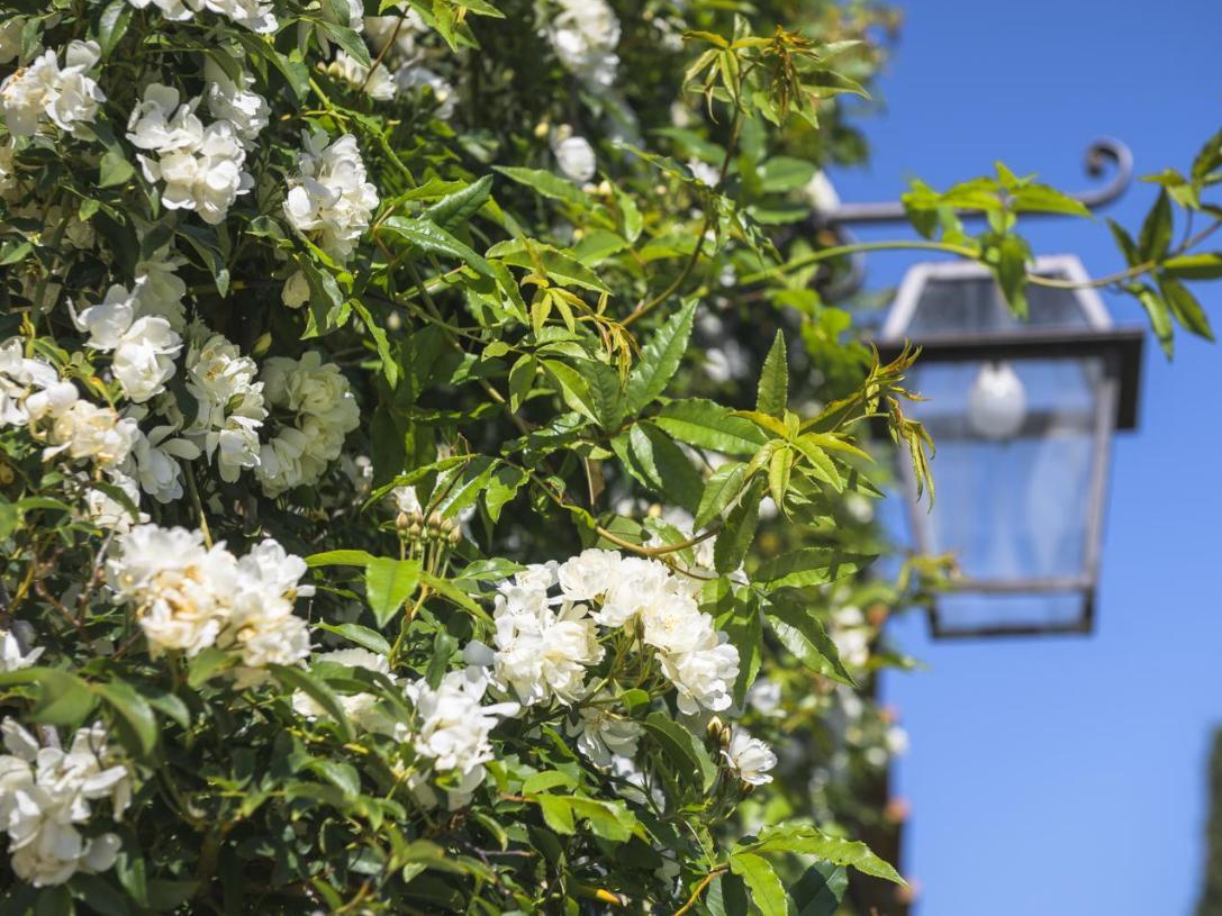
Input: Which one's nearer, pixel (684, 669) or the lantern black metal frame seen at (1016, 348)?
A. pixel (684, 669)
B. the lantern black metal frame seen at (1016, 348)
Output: A.
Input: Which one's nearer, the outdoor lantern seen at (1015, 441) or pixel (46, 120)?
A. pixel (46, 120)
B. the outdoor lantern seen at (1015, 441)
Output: A.
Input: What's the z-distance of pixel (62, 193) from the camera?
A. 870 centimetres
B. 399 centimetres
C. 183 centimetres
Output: C.
